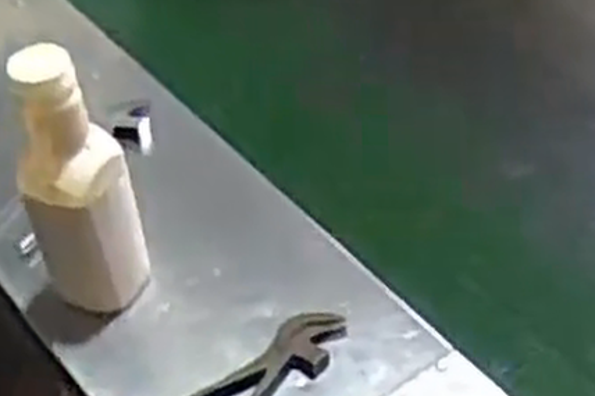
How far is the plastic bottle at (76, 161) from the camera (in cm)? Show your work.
Endpoints: (35, 43), (110, 314)
True span ≈ 19.0 cm
Span in pixels = √((110 - 35)² + (314 - 43)²) = 281 px
Focal length ≈ 1120 px
Depth = focal length × true span / span in pixels = 1120 × 19.0 / 281 = 75.7 cm
